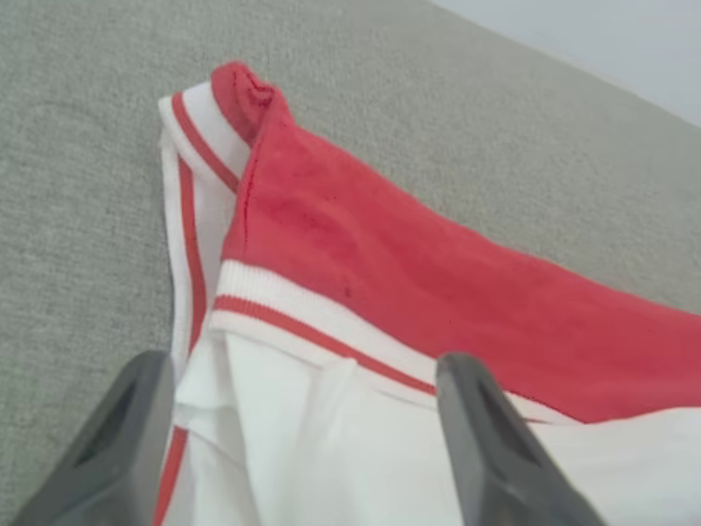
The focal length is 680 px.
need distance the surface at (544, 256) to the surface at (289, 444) Approx. 6 inches.
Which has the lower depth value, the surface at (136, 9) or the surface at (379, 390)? The surface at (379, 390).
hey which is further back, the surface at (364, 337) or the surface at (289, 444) The surface at (364, 337).
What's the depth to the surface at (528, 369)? Approx. 8 inches.
